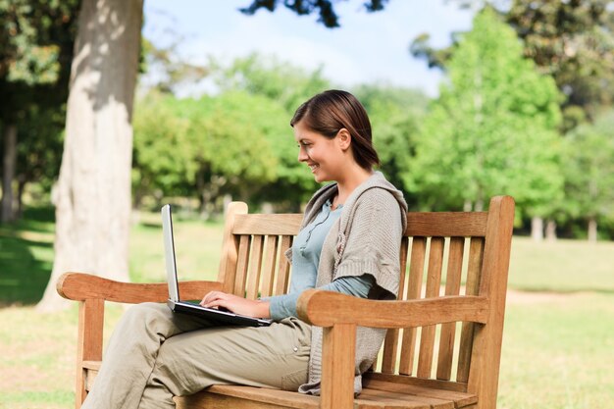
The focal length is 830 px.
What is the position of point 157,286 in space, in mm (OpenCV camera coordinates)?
(-685, 377, 3791)

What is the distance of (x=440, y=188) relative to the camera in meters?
38.6

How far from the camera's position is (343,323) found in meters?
2.53

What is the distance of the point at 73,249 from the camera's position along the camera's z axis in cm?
934

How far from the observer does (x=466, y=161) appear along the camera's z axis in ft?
116

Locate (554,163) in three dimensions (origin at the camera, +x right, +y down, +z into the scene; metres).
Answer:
(11.71, -1.95, 39.16)

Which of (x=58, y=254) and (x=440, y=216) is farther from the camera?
(x=58, y=254)

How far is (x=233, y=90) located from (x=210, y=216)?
12868 millimetres

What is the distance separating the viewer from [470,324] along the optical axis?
3215mm

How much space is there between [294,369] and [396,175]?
44.2m

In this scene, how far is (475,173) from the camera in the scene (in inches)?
1383

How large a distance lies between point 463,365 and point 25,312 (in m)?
7.64

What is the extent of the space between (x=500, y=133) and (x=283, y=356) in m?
32.8

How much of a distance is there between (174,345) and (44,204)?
60505 mm

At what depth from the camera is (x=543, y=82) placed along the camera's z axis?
35.4 m

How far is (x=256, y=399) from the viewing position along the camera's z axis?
2.83 m

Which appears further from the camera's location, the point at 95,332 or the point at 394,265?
the point at 95,332

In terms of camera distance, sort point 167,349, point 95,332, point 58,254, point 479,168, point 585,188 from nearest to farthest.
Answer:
point 167,349 < point 95,332 < point 58,254 < point 479,168 < point 585,188

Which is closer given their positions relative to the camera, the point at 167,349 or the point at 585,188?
the point at 167,349

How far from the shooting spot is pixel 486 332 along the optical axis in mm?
3102

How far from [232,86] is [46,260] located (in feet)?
156

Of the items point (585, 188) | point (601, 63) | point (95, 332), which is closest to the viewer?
point (95, 332)

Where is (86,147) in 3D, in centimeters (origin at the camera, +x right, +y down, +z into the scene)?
(-244, -63, 916)
